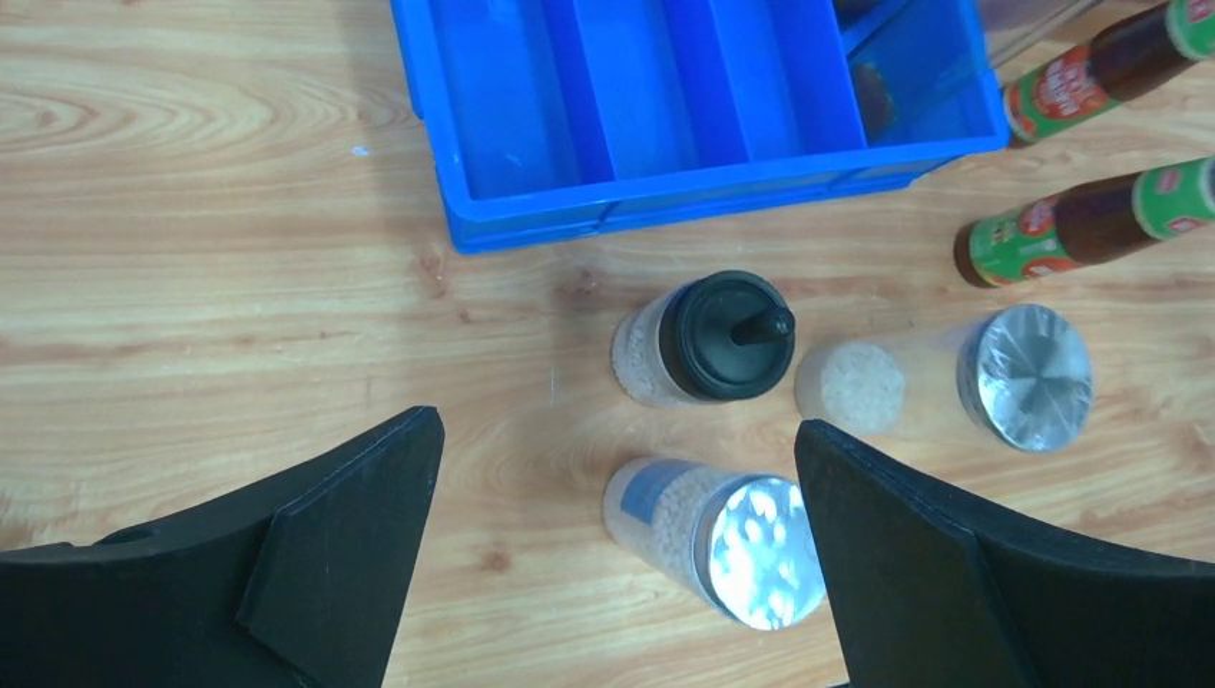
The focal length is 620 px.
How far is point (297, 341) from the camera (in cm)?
33.3
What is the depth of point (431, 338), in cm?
35.4
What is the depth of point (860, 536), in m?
0.110
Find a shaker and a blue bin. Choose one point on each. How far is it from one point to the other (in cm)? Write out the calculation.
Shaker: pixel (702, 347), depth ~ 28.0 cm
Blue bin: pixel (685, 128), depth ~ 41.0 cm
Offset in the image plane ~ 14.6 cm
Depth offset = 41.0 - 28.0 = 13.0 cm
Straight-line distance = sqrt(offset in the image plane**2 + depth offset**2) = sqrt(14.6**2 + 13.0**2) = 19.5 cm
